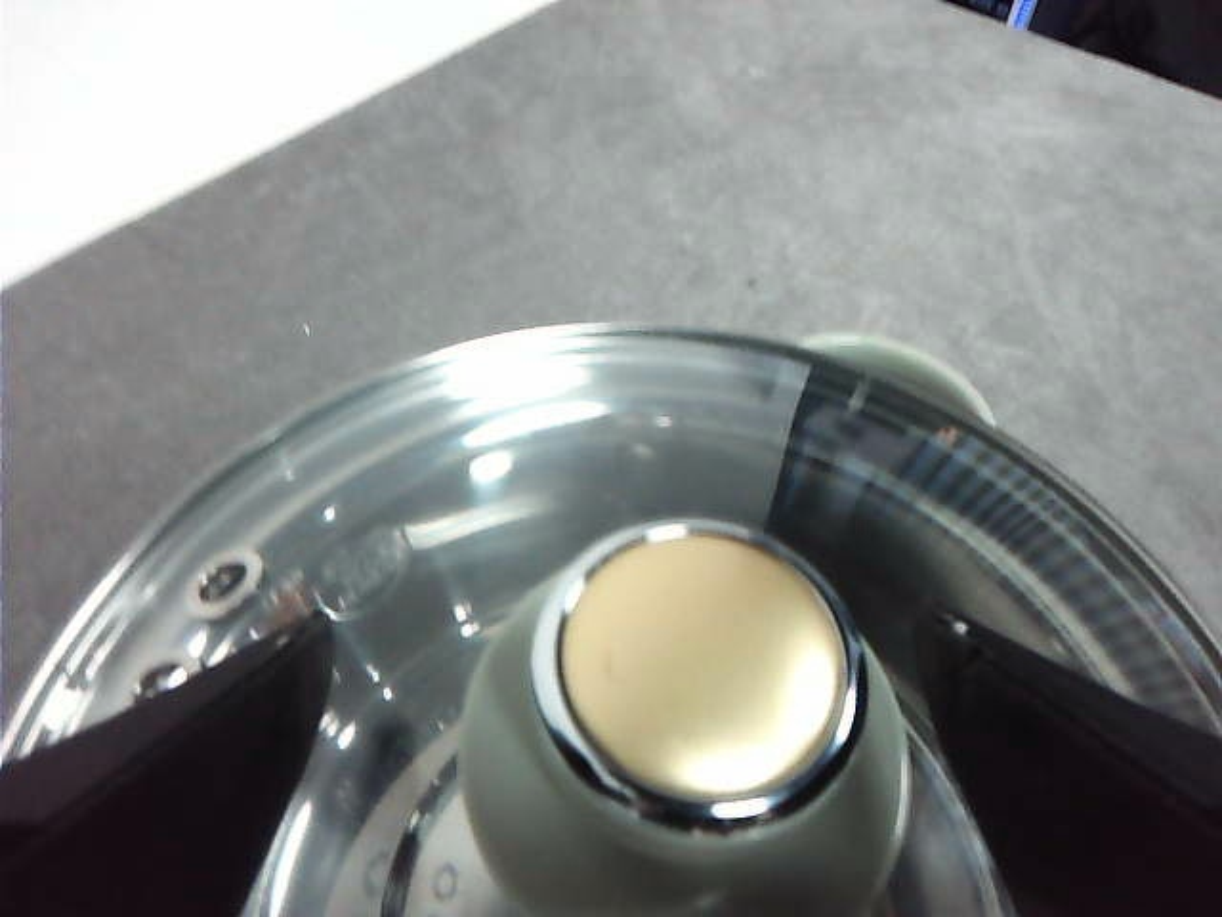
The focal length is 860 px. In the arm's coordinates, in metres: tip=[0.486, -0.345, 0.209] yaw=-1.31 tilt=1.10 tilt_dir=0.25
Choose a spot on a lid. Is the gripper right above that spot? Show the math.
Lid: pixel (426, 497)
Where the gripper would land: (624, 635)
Error right in the image ~ -0.048 m
Error up in the image ~ 0.066 m
Image right, in the arm's axes = (cos(yaw), sin(yaw)) = (cos(-1.31), sin(-1.31)) = (0.258, -0.966)
Image up, in the arm's axes = (-sin(yaw), cos(yaw)) = (0.966, 0.258)
Move = error right * image right + error up * image up = -0.048 * (0.258, -0.966) + 0.066 * (0.966, 0.258) = (0.051, 0.063) m
Goal = tip + move = (0.486, -0.345) + (0.051, 0.063) = (0.537, -0.282) m
Length of the move = sqrt(0.051**2 + 0.063**2) = 0.081 m
Lined up (within 0.02 m)? 0.081 >= 0.02, so no
